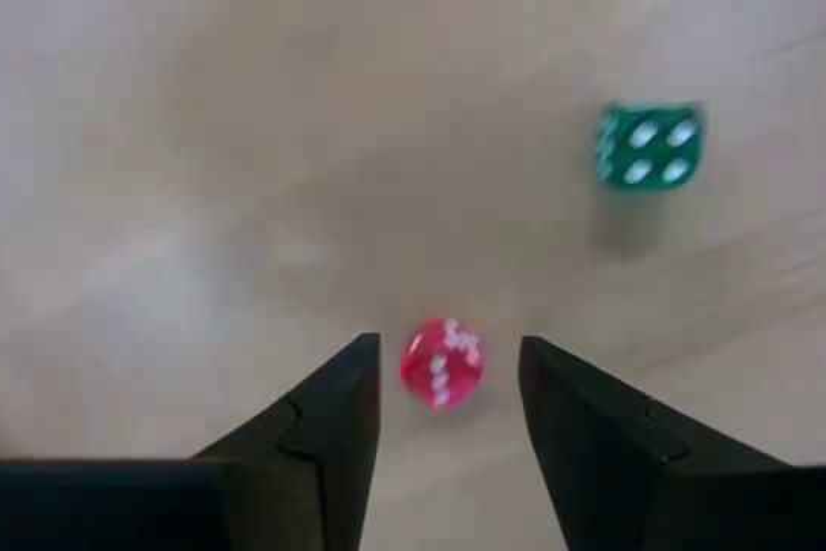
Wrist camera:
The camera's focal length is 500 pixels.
In the real scene, the red die at x=441, y=363 and the green die at x=647, y=146 are separated by 2 inches, point to point.
When the red die at x=441, y=363 and the green die at x=647, y=146 are compared by distance to the camera, the closer is the green die.
